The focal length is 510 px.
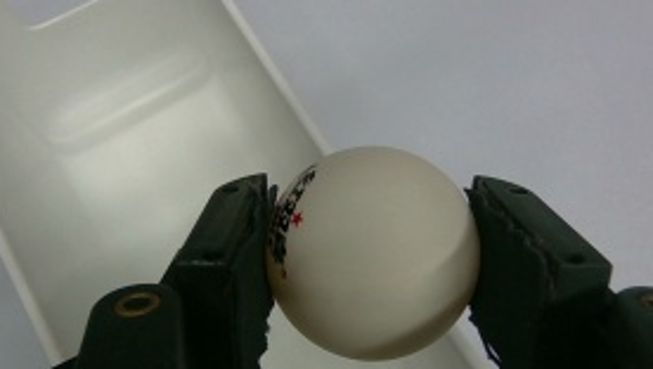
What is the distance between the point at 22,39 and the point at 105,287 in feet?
0.360

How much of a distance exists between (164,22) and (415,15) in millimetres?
128

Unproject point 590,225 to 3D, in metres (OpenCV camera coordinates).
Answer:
(0.122, 0.019, 0.238)

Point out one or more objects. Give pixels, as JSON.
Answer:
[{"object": "ball", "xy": [375, 251]}]

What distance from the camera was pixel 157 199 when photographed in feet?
0.785

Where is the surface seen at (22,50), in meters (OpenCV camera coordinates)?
(-0.126, -0.055, 0.211)

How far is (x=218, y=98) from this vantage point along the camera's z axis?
0.256 meters

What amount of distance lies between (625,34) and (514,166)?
10.1 centimetres

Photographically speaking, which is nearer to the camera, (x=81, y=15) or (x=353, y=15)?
(x=81, y=15)

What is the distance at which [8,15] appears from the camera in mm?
197

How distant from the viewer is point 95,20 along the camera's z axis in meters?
0.220

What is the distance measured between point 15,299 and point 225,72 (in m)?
0.144

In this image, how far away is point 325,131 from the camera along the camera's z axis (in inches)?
9.86

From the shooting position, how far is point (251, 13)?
0.272m

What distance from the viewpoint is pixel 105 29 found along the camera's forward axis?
8.95 inches

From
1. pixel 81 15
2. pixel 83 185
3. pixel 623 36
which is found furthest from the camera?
pixel 623 36

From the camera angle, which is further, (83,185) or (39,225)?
(83,185)

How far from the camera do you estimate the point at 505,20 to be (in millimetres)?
275
